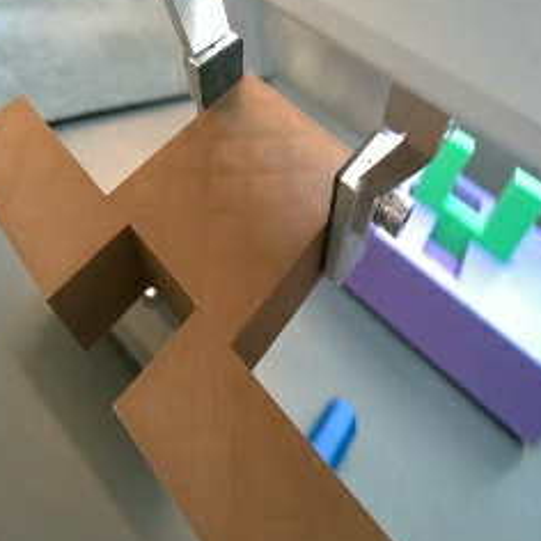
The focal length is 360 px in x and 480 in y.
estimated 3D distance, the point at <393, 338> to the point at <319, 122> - 14 inches.
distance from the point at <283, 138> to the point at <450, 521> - 8 inches.
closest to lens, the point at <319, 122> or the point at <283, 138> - The point at <283, 138>.
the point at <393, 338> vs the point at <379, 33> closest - The point at <379, 33>.
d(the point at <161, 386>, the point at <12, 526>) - 5 inches.
